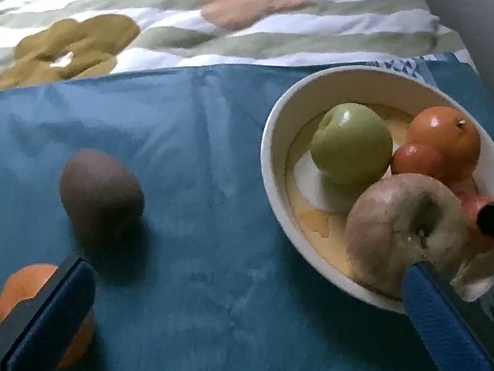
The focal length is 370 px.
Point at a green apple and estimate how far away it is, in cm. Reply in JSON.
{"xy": [352, 145], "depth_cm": 21.8}
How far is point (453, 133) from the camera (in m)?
0.23
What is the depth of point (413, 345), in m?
0.19
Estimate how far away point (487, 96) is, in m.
0.33
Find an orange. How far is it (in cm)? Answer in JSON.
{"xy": [26, 282], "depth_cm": 15.3}
